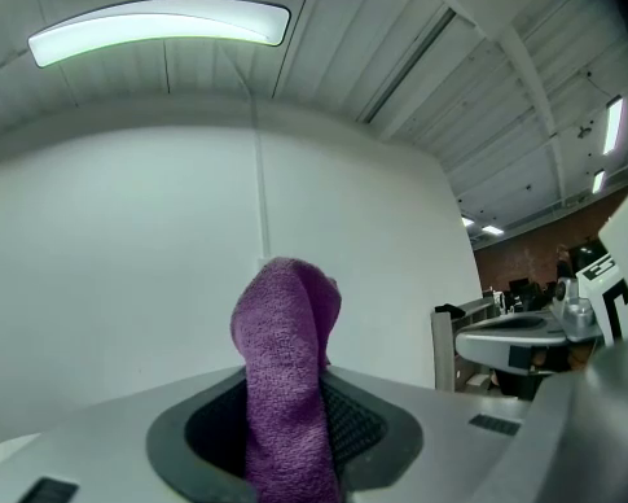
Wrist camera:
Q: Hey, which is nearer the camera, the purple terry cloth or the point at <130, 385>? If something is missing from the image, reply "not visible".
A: the purple terry cloth
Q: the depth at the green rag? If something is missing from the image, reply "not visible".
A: not visible
